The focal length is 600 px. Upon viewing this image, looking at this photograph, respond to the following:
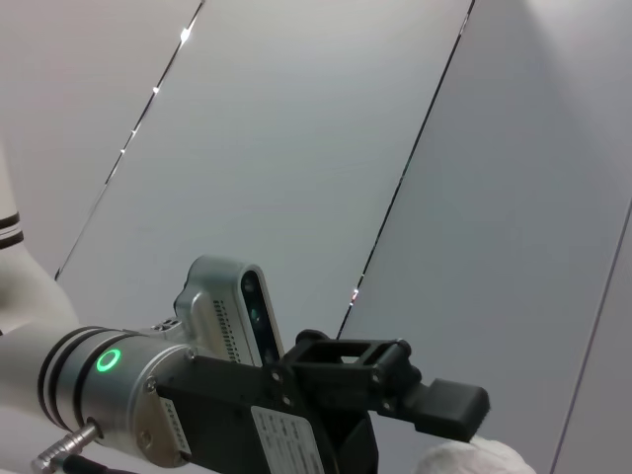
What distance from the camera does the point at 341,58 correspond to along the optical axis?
3.052 ft

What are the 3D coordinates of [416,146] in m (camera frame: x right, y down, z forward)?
(0.156, -0.153, 0.998)

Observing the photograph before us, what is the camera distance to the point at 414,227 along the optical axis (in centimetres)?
91.0

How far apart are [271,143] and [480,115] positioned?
1.044ft

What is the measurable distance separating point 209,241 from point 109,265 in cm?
13.6

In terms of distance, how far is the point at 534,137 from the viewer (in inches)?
31.38

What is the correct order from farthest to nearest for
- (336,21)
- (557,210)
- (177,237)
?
(336,21)
(177,237)
(557,210)

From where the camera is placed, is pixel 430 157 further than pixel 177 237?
Yes

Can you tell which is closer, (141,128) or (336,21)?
(141,128)

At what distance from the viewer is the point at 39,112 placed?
0.737 m

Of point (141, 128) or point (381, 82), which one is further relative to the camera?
point (381, 82)

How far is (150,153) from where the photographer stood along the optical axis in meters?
0.800

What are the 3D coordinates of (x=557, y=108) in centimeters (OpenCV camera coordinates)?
(30.7, -17.0, 78.8)

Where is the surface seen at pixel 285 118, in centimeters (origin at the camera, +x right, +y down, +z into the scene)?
(-5.5, -17.9, 88.9)

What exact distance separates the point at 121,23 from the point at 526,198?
56.6 cm

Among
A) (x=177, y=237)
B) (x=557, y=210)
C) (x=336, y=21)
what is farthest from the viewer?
(x=336, y=21)

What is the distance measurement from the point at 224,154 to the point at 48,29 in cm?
26.3

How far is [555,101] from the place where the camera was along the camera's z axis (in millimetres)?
797

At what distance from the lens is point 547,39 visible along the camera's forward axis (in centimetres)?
86.3

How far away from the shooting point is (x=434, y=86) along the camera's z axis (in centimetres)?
101.7

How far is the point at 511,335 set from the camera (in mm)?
687

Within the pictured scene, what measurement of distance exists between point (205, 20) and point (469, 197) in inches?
17.41

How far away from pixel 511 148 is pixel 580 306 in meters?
0.270
